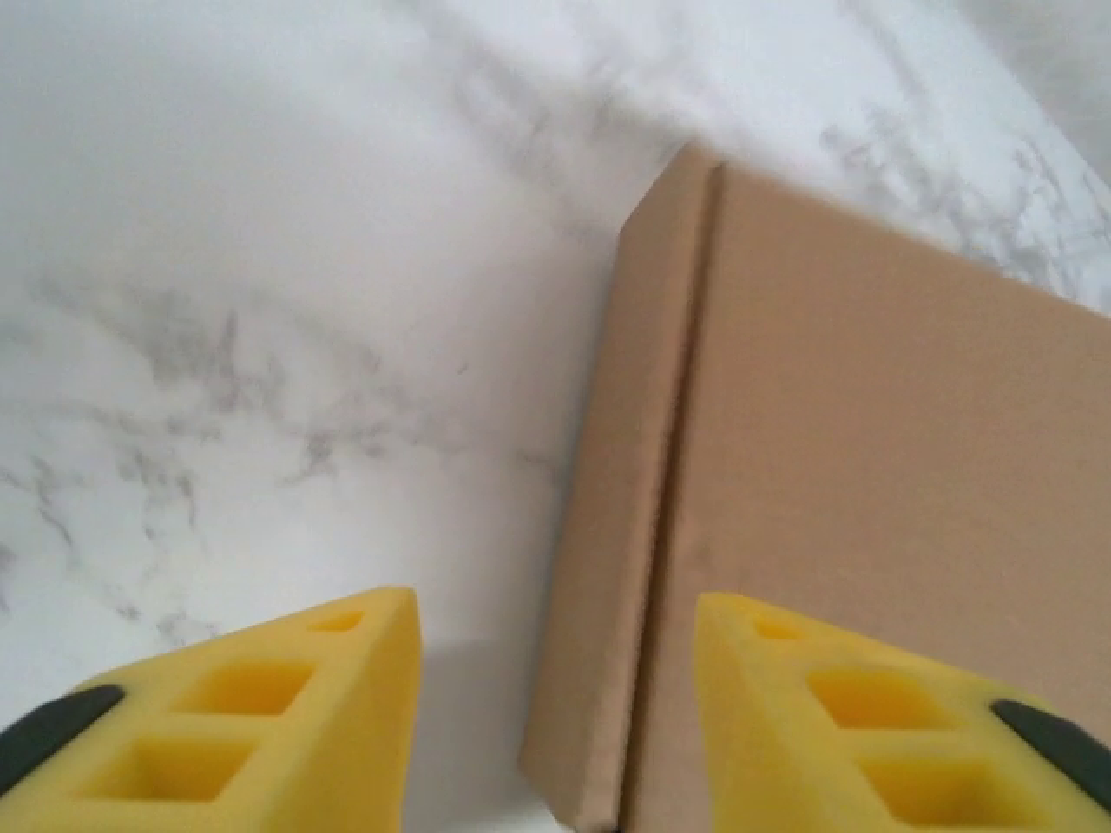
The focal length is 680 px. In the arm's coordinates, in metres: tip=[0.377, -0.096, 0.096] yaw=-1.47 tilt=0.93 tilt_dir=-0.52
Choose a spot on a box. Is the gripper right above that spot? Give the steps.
Box: pixel (846, 426)
Where the gripper would land: (344, 589)
Error right in the image ≈ 0.101 m
Error up in the image ≈ 0.041 m
Image right, in the arm's axes = (cos(yaw), sin(yaw)) = (cos(-1.47), sin(-1.47)) = (0.101, -0.995)
Image up, in the arm's axes = (-sin(yaw), cos(yaw)) = (0.995, 0.101)
Move = error right × image right + error up × image up = 0.101 × (0.101, -0.995) + 0.041 × (0.995, 0.101) = (0.051, -0.096) m
Goal = tip + move = (0.377, -0.096) + (0.051, -0.096) = (0.428, -0.192) m
Length of the move = √(0.051² + (-0.096)²) = 0.109 m
Lined up (within 0.02 m)? 0.109 ≥ 0.02, so no
